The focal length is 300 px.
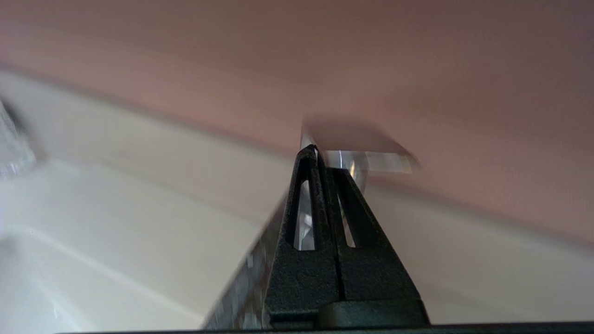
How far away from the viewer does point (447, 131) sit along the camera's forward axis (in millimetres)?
186

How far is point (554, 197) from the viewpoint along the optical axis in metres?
0.19

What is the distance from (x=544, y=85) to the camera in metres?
0.15

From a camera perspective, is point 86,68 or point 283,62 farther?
point 86,68

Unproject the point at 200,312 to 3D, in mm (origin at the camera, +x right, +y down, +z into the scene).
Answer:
(-78, 115, 237)

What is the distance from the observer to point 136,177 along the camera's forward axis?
0.34 m

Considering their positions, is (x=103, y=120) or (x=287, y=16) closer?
(x=287, y=16)

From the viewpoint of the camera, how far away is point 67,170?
350 millimetres

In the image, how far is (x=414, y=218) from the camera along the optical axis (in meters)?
0.24

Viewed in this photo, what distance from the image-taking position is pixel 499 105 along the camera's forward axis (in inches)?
6.51

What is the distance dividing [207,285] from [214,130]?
133 mm

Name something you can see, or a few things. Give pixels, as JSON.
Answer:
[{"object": "chrome faucet handle", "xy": [371, 160]}]

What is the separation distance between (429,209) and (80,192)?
1.160ft

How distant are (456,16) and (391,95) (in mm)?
53

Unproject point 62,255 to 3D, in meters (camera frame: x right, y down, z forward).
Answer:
(-0.224, 0.083, 0.280)

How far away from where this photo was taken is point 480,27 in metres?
0.14

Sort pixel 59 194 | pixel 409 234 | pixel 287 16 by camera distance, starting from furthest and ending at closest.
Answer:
pixel 59 194 → pixel 409 234 → pixel 287 16

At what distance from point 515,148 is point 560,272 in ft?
0.35
